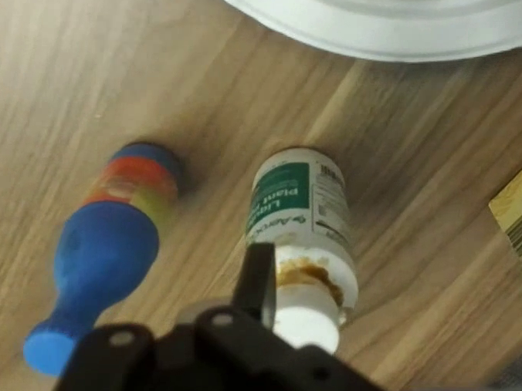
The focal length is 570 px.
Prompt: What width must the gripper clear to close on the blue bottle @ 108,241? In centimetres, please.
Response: 3.1 cm

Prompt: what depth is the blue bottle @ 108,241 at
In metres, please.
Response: 0.185 m

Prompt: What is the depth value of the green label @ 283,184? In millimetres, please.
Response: 220 mm

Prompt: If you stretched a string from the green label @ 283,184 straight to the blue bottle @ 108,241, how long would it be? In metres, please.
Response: 0.068 m

